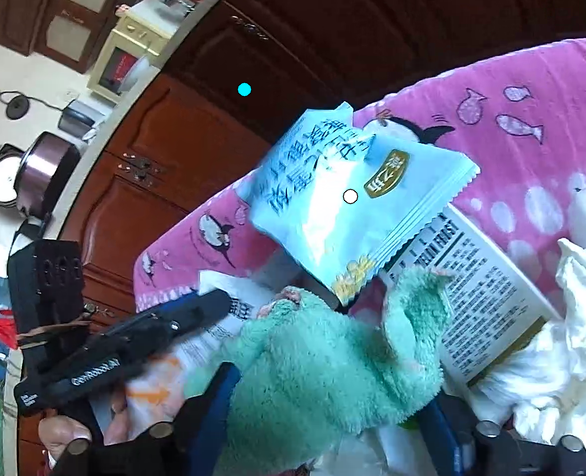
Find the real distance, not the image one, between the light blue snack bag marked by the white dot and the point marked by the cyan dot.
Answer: 44.1 inches
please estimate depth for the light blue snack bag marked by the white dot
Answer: 4.8 inches
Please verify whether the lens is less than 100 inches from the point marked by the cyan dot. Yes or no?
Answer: yes
